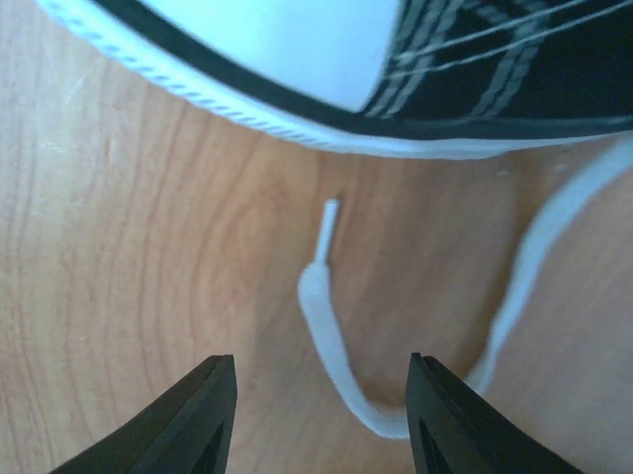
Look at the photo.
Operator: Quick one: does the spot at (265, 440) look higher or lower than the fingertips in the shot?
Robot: The spot at (265, 440) is lower in the shot.
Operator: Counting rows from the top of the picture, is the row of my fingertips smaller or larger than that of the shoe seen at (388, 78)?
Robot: The row number is larger for the fingertips.
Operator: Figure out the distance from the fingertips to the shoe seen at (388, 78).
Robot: 7.0 centimeters, roughly.
